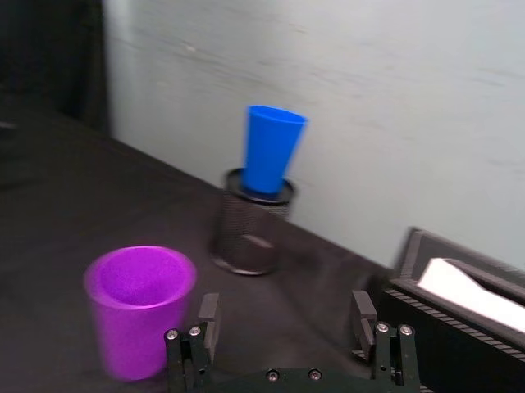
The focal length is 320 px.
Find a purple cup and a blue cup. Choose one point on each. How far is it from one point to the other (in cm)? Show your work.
Purple cup: at (141, 307), depth ≈ 18.7 cm
Blue cup: at (271, 152), depth ≈ 32.2 cm
Gap across the image ≈ 13.4 cm
Depth gap = 32.2 - 18.7 = 13.5 cm
Distance = √(gap across the image² + depth gap²) = √(13.4² + 13.5²) = 19.0 cm
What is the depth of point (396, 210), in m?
0.717
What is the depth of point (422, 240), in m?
0.339
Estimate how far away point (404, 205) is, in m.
0.705
